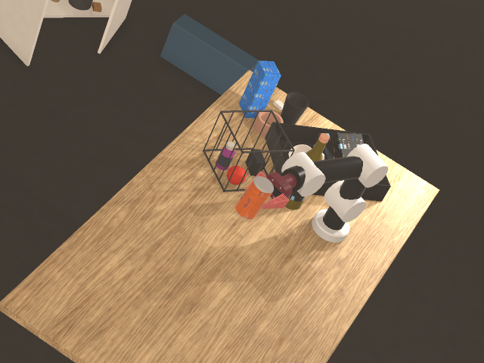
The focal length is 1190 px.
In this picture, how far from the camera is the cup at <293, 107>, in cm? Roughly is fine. About 415 centimeters
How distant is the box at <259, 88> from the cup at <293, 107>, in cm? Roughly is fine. About 15 centimeters
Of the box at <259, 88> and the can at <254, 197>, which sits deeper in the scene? The box
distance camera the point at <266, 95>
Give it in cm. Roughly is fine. About 412 centimeters
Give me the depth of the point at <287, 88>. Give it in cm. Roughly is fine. About 602 centimeters
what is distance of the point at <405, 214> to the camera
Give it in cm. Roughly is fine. About 409 centimeters
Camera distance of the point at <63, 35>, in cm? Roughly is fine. About 570 centimeters
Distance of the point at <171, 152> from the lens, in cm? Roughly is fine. About 390 centimeters
